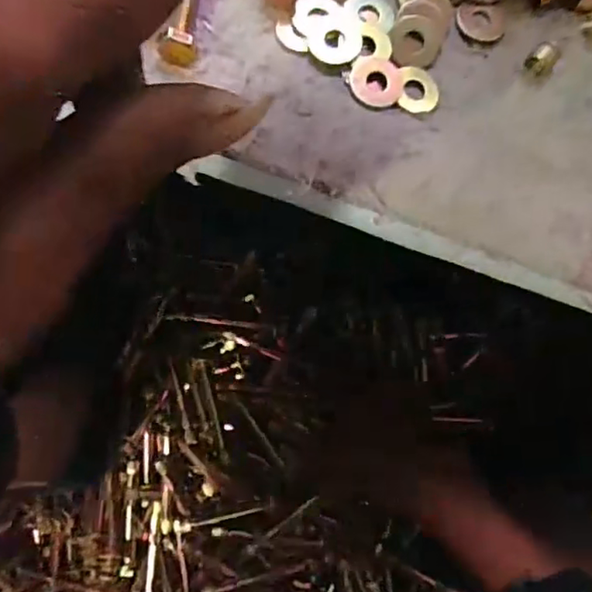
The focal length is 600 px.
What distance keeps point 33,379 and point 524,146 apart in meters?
0.518

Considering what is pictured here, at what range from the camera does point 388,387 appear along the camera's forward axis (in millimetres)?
615

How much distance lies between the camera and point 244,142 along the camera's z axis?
0.268 meters

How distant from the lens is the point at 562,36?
0.973 ft

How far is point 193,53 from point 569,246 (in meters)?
0.189

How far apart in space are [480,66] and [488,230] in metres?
0.082

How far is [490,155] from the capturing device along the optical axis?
0.272 metres

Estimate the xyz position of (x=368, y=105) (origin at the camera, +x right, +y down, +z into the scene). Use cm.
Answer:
(3.3, -8.6, 27.0)

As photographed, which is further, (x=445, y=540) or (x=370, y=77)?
(x=445, y=540)

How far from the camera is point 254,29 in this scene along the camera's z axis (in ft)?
0.907

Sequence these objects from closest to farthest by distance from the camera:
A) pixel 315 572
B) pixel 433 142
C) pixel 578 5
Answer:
pixel 433 142
pixel 578 5
pixel 315 572

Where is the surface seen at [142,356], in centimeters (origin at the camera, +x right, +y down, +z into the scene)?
(-16.0, 6.3, 62.6)

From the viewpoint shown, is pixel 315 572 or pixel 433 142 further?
pixel 315 572

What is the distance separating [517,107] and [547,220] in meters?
0.058

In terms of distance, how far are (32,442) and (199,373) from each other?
0.189m

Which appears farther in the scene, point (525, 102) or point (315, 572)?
point (315, 572)

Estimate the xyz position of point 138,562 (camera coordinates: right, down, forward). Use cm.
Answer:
(-15.8, 26.8, 60.1)

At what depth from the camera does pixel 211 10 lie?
10.92 inches

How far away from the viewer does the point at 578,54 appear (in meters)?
0.295

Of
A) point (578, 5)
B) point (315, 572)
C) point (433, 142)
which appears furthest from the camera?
point (315, 572)

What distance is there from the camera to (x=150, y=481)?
612 millimetres

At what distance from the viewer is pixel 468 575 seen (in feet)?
1.967

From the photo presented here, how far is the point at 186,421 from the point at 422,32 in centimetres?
43.1
